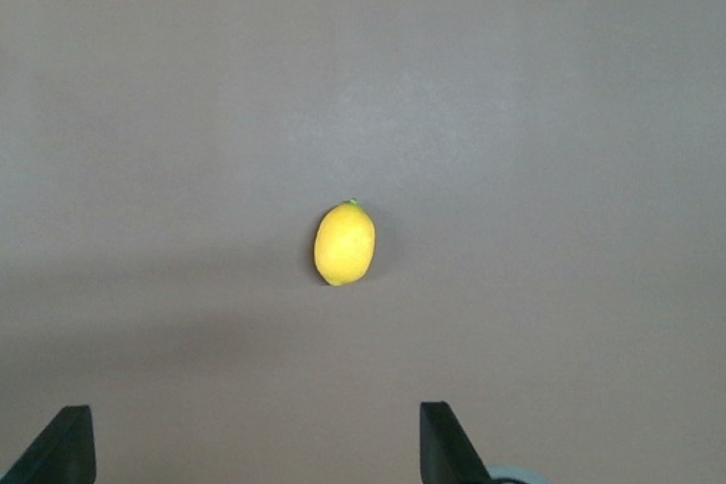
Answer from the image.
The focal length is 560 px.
Estimate the distance from the fingertips to the yellow lemon seen at (343, 246).
1: 9 inches
2: 16 inches
3: 5 inches
Answer: 2
